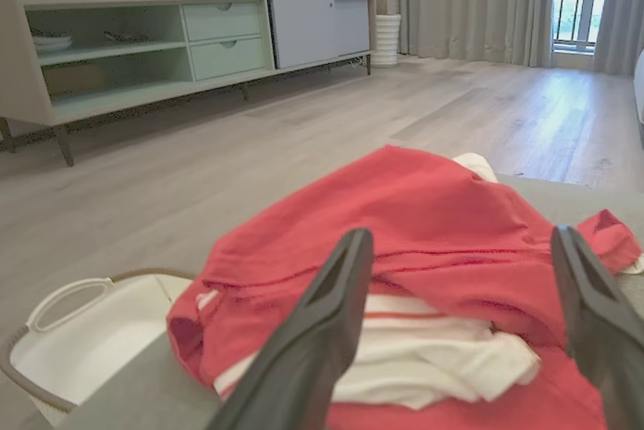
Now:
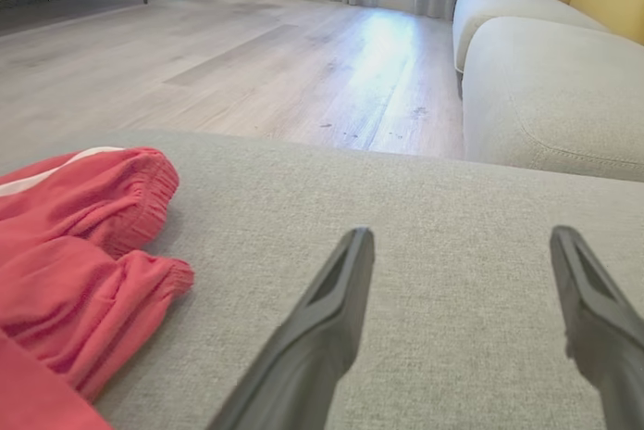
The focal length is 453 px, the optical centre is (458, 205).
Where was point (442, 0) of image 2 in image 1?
[621, 57]
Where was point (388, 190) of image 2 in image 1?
[639, 213]
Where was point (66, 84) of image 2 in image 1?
[321, 138]
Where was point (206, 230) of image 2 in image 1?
hidden
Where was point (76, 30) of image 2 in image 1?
[322, 97]
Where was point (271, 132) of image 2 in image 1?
hidden
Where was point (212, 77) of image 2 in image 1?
[423, 132]
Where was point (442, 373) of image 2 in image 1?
out of view
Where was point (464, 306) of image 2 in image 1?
out of view
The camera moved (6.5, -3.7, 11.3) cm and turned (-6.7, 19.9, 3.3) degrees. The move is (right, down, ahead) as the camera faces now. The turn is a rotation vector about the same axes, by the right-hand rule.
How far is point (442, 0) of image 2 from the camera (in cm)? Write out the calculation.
In image 1: (621, 57)
Lens distortion: small
Corrected for the turn = (621, 57) rotated by (6.7, -19.9, -3.3) degrees = (450, 1)
Disparity in x = 450 - 442 = 8 px, too small to triangulate
Depth by eye ≈ 336.3 cm
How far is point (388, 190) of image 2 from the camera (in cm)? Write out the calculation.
In image 1: (639, 213)
Lens distortion: small
Corrected for the turn = (639, 213) rotated by (6.7, -19.9, -3.3) degrees = (472, 155)
Disparity in x = 472 - 388 = 84 px
Pixels from centre = 472 - 458 = 14 px
Depth = (focal length · move right - pixels from centre · move ahead) / disparity = (453 · 6.5 - 14 · 11.3) / 84 = (2944.5 - 158.2) / 84 = 2786.3 / 84 = 33.2 cm
